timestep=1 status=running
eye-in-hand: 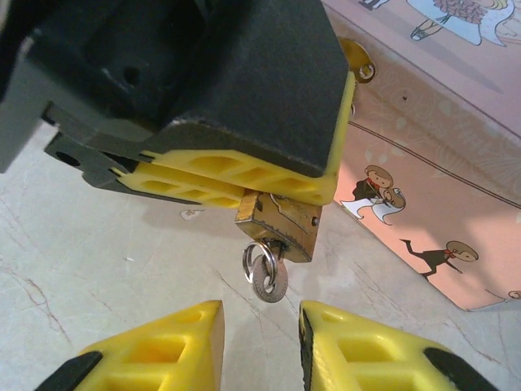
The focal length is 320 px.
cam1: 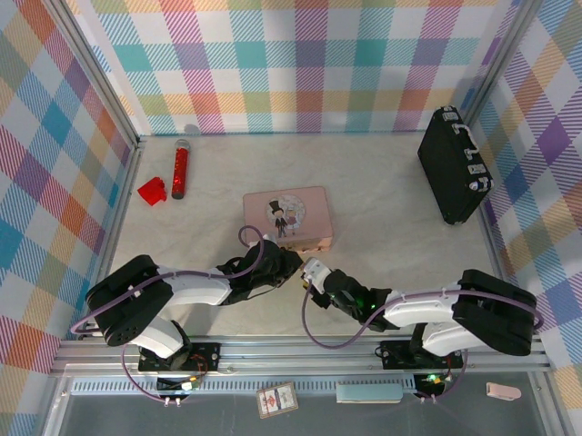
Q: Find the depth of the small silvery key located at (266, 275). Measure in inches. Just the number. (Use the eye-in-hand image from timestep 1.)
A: 4.0
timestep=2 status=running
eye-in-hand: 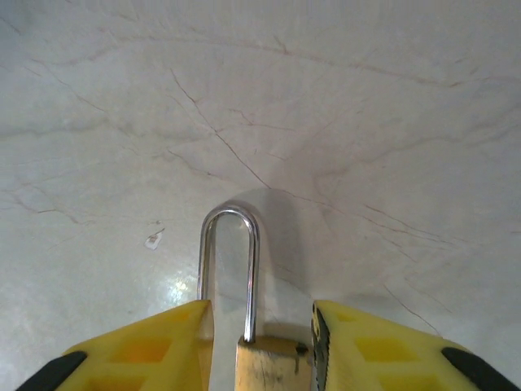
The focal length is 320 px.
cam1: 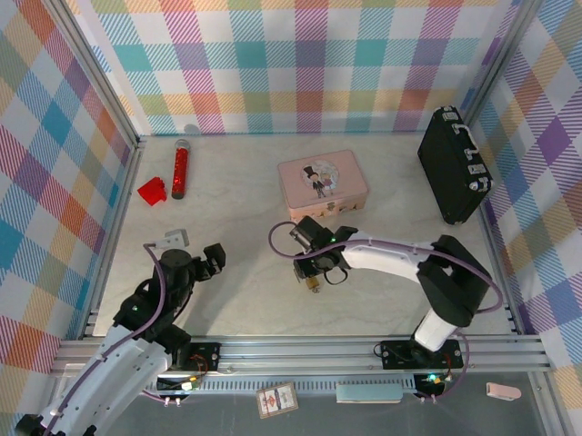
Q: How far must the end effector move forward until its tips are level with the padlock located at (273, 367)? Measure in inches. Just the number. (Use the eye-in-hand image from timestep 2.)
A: 0.4
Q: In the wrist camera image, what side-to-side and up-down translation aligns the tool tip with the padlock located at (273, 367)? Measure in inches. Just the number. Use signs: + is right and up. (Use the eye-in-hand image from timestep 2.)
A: 0.2, -1.5
